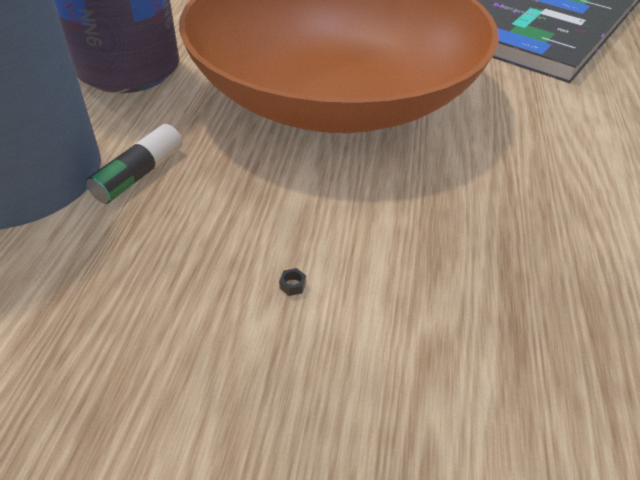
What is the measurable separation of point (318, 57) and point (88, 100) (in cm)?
13.8

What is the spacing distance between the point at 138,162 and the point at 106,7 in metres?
0.087

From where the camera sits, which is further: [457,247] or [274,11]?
[274,11]

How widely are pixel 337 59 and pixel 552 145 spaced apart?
13.8cm

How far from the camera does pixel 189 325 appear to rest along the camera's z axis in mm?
214

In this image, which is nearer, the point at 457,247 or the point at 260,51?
the point at 457,247

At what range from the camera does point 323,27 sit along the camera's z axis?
1.205 feet

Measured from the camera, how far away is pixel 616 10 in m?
0.398

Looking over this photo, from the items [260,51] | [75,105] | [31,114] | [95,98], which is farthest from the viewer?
[260,51]

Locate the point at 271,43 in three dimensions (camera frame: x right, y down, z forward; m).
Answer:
(-0.030, -0.122, 0.354)

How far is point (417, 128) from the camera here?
1.016 ft

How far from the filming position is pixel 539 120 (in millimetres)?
318

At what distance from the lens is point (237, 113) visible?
315mm

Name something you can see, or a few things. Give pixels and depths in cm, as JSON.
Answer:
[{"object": "bowl", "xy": [339, 57], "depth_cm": 35.5}, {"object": "battery", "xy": [134, 163], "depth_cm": 26.2}]

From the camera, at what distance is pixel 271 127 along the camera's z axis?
0.307m

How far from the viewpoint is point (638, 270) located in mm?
240

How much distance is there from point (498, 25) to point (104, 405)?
330 millimetres

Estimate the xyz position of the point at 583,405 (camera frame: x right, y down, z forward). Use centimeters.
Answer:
(9.0, 5.6, 19.5)
